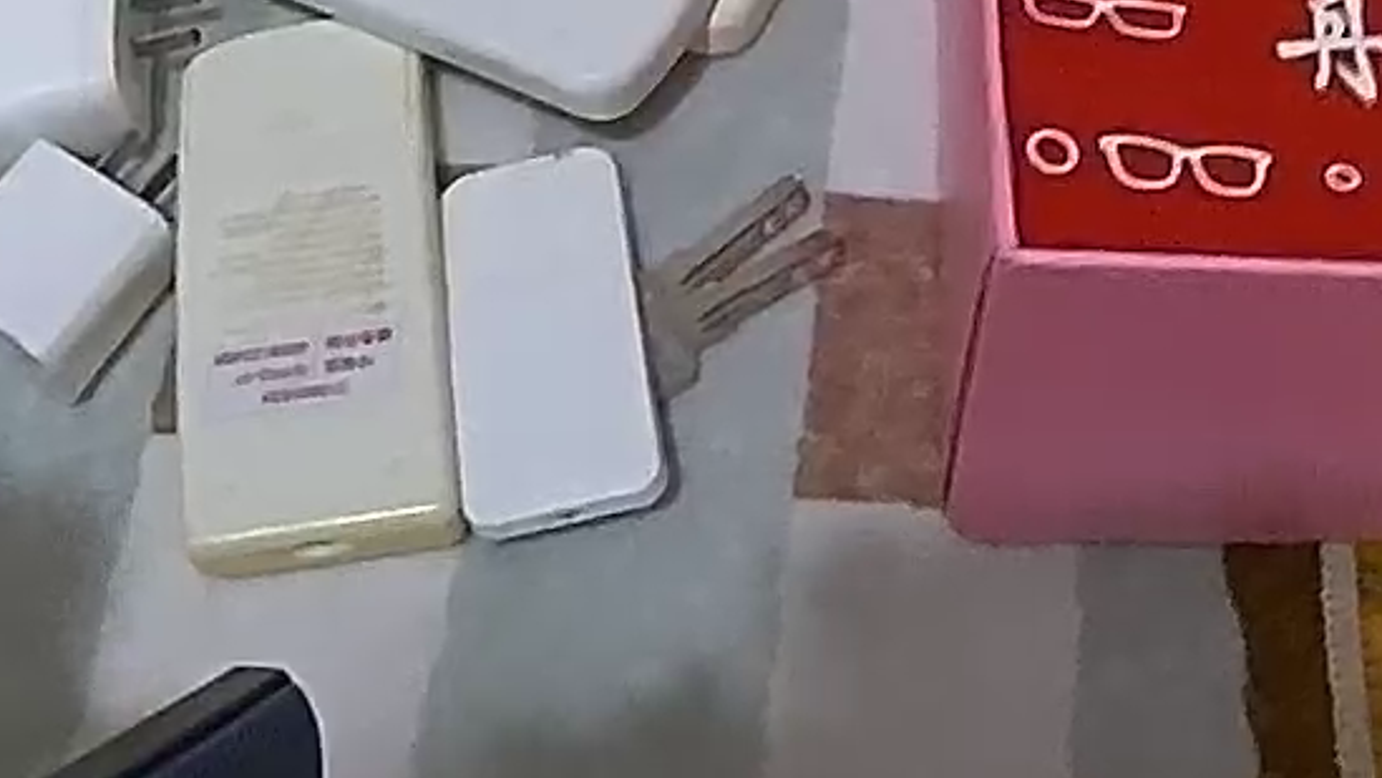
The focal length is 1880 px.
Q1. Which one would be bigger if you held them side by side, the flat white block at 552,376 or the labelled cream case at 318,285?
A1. The labelled cream case.

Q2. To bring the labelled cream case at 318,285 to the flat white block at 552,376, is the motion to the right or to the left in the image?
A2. Right.

